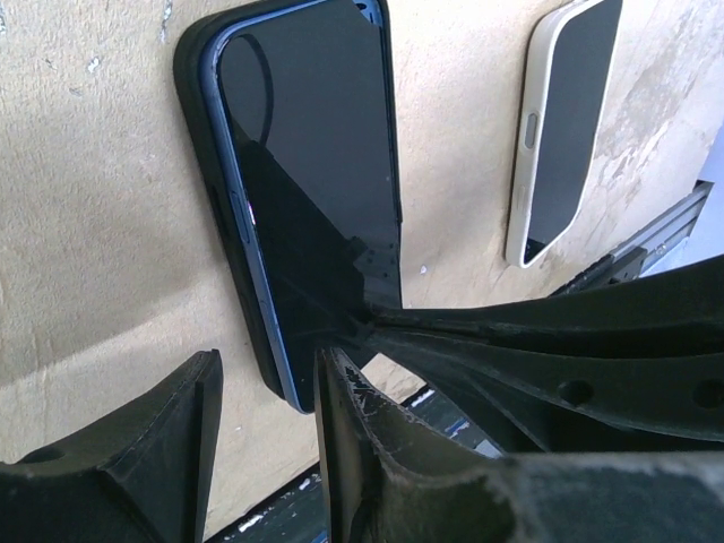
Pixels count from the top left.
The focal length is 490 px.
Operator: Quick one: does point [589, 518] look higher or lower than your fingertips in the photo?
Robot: lower
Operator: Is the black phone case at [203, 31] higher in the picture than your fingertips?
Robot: yes
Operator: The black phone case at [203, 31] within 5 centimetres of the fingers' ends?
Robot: no
